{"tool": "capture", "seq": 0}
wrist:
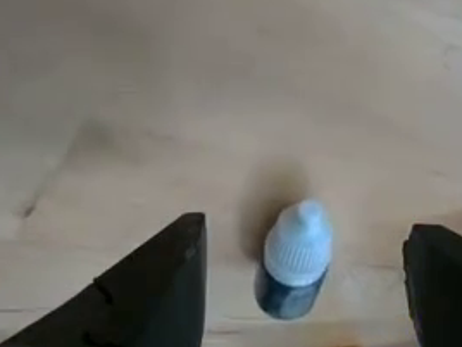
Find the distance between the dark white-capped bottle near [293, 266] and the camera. Its depth is about 144 millimetres.
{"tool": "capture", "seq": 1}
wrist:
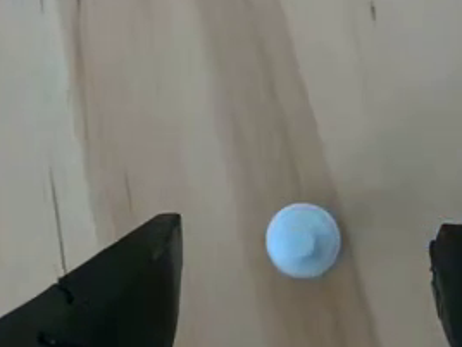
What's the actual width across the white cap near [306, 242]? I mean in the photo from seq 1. It measures about 18 millimetres.
